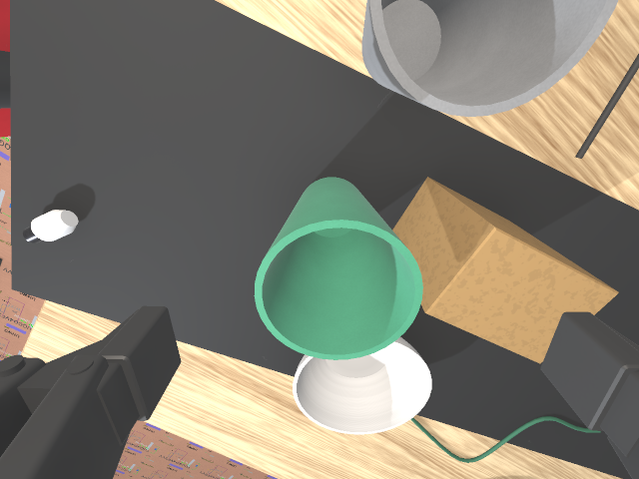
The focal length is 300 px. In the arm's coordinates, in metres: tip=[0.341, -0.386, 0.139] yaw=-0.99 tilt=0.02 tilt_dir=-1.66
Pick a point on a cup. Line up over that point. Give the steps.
Cup: pixel (337, 276)
Going straight down, the gripper lands at: (338, 199)
Error right in the image ≈ -0.002 m
Error up in the image ≈ -0.034 m
Image right, in the arm's axes = (cos(yaw), sin(yaw)) = (cos(-0.99), sin(-0.99)) = (0.549, -0.836)
Image up, in the arm's axes = (-sin(yaw), cos(yaw)) = (0.836, 0.549)
Move = error right × image right + error up × image up = -0.002 × (0.549, -0.836) + (-0.034) × (0.836, 0.549) = (-0.030, -0.017) m
New position = tip + move = (0.341, -0.386) + (-0.030, -0.017) = (0.311, -0.403) m
Length of the move = √((-0.030)² + (-0.017)²) = 0.034 m
Lined up already (within 0.02 m)? 0.034 ≥ 0.02, so no
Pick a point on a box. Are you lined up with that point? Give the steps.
Box: pixel (492, 272)
Going straight down, the gripper lands at: (338, 199)
Error right in the image ≈ 0.063 m
Error up in the image ≈ -0.006 m
Image right, in the arm's axes = (cos(yaw), sin(yaw)) = (cos(-0.99), sin(-0.99)) = (0.549, -0.836)
Image up, in the arm's axes = (-sin(yaw), cos(yaw)) = (0.836, 0.549)
Move = error right × image right + error up × image up = 0.063 × (0.549, -0.836) + (-0.006) × (0.836, 0.549) = (0.030, -0.056) m
New position = tip + move = (0.341, -0.386) + (0.030, -0.056) = (0.371, -0.442) m
Length of the move = √(0.030² + (-0.056)²) = 0.064 m
Lined up (within 0.02 m)? 0.064 ≥ 0.02, so no
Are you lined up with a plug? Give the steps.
Plug: pixel (51, 226)
Going straight down, the gripper lands at: (338, 199)
Error right in the image ≈ -0.191 m
Error up in the image ≈ -0.016 m
Image right, in the arm's axes = (cos(yaw), sin(yaw)) = (cos(-0.99), sin(-0.99)) = (0.549, -0.836)
Image up, in the arm's axes = (-sin(yaw), cos(yaw)) = (0.836, 0.549)
Move = error right × image right + error up × image up = -0.191 × (0.549, -0.836) + (-0.016) × (0.836, 0.549) = (-0.118, 0.151) m
New position = tip + move = (0.341, -0.386) + (-0.118, 0.151) = (0.223, -0.235) m
Length of the move = √((-0.118)² + 0.151²) = 0.192 m
Lined up (within 0.02 m)? 0.192 ≥ 0.02, so no
